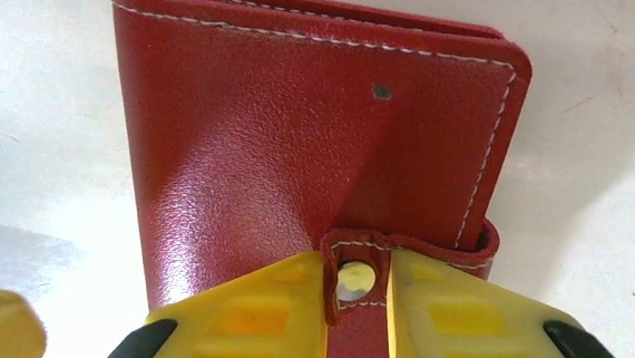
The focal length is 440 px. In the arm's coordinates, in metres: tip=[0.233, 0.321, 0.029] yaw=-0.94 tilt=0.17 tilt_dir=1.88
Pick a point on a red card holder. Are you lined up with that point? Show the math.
Red card holder: at (298, 123)
Spot straight below the gripper: (360, 273)
Error right in the picture ≈ -0.011 m
Error up in the picture ≈ 0.036 m
Picture right, in the arm's axes = (cos(yaw), sin(yaw)) = (cos(-0.94), sin(-0.94)) = (0.590, -0.808)
Picture up, in the arm's axes = (-sin(yaw), cos(yaw)) = (0.808, 0.590)
Move = error right × picture right + error up × picture up = -0.011 × (0.590, -0.808) + 0.036 × (0.808, 0.590) = (0.023, 0.030) m
Goal = tip + move = (0.233, 0.321) + (0.023, 0.030) = (0.256, 0.351) m
Distance to move = √(0.023² + 0.030²) = 0.038 m
Lined up (within 0.02 m)? 0.038 ≥ 0.02, so no
